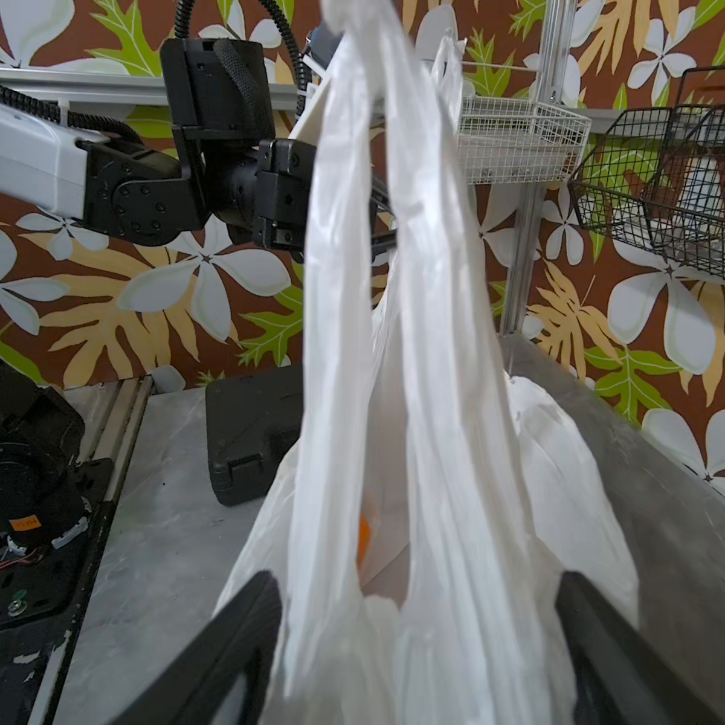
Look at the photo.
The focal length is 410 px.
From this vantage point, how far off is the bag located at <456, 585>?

7.7cm

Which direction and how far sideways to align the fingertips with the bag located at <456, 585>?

right 0.7cm

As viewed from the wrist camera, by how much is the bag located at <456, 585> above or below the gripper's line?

up 1.8cm

